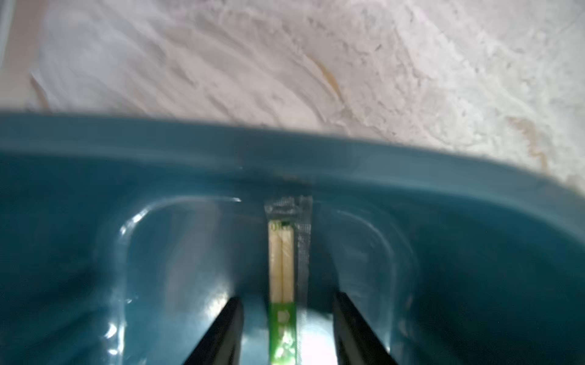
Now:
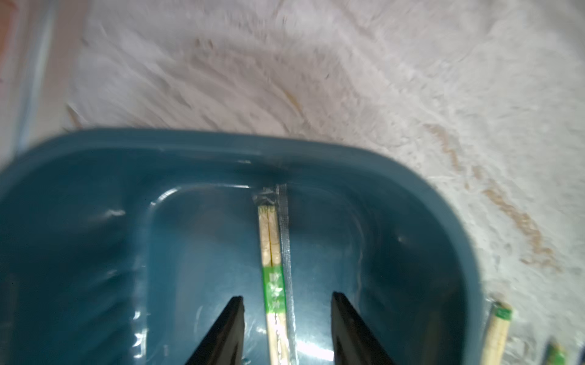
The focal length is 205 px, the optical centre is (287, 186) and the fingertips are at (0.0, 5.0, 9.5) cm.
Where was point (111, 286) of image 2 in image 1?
[81, 325]
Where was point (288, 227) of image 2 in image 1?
[308, 251]
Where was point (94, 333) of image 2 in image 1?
out of view
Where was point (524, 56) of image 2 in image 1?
out of view
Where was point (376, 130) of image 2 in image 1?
[441, 123]
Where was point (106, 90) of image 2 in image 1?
[82, 58]
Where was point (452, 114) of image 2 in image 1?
[545, 105]
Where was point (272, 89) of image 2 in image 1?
[304, 63]
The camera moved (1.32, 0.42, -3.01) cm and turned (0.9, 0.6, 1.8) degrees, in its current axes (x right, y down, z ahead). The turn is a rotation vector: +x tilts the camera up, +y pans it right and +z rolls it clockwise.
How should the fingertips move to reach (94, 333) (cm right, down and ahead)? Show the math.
Match in image 1: out of view, so can't triangulate
Estimated depth ≈ 11.5 cm
Right of the camera ≈ -10.8 cm
Down from the camera ≈ 7.8 cm
From the fingertips = (right, down, depth) - fingertips = (-10.8, 7.8, 11.5) - (0.0, 5.0, 9.5) = (-10.8, 2.8, 2.0) cm
Would the fingertips close on that exact spot? no
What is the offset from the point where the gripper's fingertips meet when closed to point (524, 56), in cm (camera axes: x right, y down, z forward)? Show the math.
Match in image 1: out of view, so can't triangulate
Estimated depth ≈ 12.0 cm
Right of the camera ≈ 13.9 cm
Down from the camera ≈ -7.2 cm
From the fingertips = (right, down, depth) - fingertips = (13.9, -7.2, 12.0) - (0.0, 5.0, 9.5) = (13.9, -12.2, 2.5) cm
Would the fingertips close on that exact spot? no
